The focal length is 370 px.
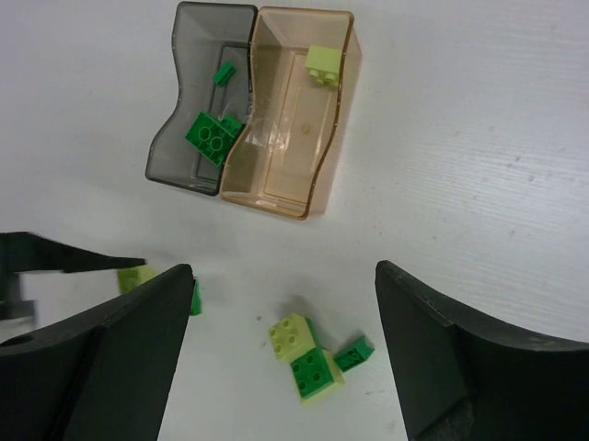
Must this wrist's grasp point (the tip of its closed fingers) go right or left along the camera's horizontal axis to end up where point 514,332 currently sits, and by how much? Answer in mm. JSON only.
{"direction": "right", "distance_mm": 51}

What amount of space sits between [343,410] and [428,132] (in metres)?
0.264

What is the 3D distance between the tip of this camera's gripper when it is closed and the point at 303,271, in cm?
20.3

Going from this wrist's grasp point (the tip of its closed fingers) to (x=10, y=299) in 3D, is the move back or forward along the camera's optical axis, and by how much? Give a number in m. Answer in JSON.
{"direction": "forward", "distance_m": 0.042}

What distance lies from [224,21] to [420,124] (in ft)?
0.651

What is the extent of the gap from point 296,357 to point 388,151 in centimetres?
20.1

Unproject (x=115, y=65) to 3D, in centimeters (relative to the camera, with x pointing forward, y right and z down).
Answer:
(42.1, -21.2, -18.5)

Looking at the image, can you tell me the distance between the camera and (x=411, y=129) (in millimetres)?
314

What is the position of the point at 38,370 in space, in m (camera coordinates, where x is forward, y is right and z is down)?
(0.061, -0.044, 0.025)

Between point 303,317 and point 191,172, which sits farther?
point 191,172

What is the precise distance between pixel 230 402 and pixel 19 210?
37.8 centimetres

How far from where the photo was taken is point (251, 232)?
0.367m

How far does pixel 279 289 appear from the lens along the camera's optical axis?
1.174 feet

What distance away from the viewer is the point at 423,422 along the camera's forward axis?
9.4 cm

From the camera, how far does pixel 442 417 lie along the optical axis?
0.082 metres

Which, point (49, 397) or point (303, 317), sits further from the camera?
point (303, 317)

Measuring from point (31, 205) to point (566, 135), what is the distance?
59.1 centimetres

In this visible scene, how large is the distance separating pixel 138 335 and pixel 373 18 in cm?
33.0

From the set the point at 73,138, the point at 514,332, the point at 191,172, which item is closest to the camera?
the point at 514,332

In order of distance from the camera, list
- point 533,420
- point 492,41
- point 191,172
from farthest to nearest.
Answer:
point 191,172 → point 492,41 → point 533,420

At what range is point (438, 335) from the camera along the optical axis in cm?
8.3

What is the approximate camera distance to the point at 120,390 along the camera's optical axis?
0.088 m

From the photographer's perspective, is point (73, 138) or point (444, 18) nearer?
point (444, 18)

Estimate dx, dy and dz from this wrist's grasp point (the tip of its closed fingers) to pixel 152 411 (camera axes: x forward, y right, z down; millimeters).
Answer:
(-43, -37, 36)

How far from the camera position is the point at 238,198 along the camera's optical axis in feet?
1.009

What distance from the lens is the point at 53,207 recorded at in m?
0.459

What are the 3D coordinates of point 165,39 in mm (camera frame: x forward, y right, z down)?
(397, -145, -203)
